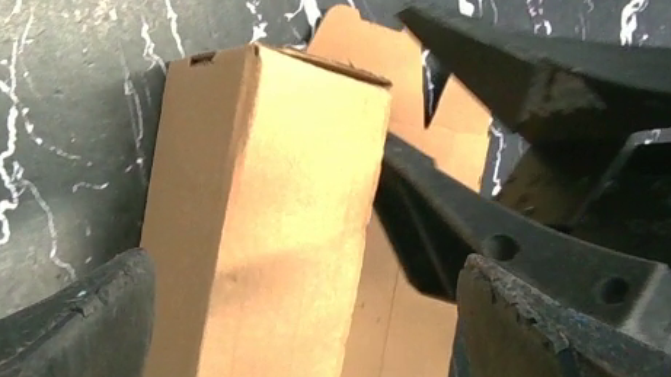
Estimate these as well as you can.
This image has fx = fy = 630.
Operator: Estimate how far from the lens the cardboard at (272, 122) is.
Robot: about 18.4 centimeters
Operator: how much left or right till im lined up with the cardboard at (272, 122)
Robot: 1.0 centimeters left
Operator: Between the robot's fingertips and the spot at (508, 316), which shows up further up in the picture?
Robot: the robot's fingertips
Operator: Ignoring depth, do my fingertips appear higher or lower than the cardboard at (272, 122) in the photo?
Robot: lower
